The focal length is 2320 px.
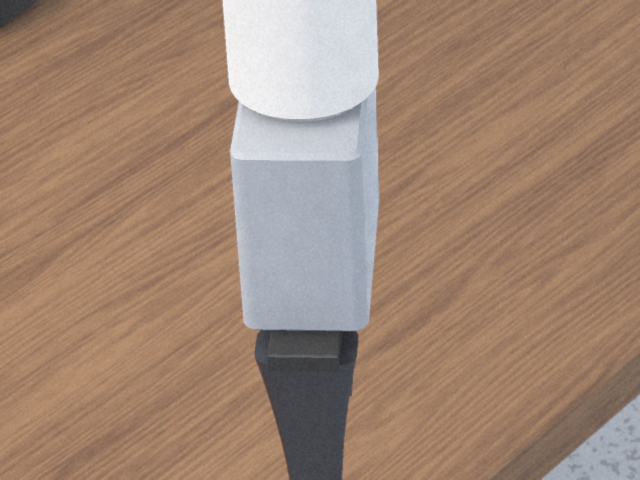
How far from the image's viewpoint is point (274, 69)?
2.019ft

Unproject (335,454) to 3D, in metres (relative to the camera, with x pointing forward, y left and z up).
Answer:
(0.680, -0.005, -0.063)

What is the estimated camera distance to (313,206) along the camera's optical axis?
62.4 centimetres

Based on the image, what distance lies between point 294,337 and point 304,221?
4.0 centimetres

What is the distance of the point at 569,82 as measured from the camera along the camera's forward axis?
1.084 meters

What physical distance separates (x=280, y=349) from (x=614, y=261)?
14.33 inches

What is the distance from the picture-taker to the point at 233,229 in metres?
0.997

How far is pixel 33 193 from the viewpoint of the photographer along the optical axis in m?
1.015

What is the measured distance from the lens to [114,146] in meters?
1.042

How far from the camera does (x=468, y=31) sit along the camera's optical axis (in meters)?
1.116

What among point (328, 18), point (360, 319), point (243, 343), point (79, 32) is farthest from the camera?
point (79, 32)

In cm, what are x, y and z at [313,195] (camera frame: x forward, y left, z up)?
(62.2, 0.2, 1.2)

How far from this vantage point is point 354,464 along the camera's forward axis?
0.888 m

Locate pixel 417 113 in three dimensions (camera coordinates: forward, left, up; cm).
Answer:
(106.4, -4.5, 5.8)

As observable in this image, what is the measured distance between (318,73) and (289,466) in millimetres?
132

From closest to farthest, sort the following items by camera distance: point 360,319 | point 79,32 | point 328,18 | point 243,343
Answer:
point 328,18
point 360,319
point 243,343
point 79,32

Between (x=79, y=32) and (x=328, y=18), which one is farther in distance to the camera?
(x=79, y=32)

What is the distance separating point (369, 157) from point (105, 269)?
1.131 feet

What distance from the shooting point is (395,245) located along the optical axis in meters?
0.990

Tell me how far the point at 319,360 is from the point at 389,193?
0.379 m

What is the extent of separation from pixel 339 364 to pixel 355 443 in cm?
25.1

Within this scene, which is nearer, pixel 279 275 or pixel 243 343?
pixel 279 275
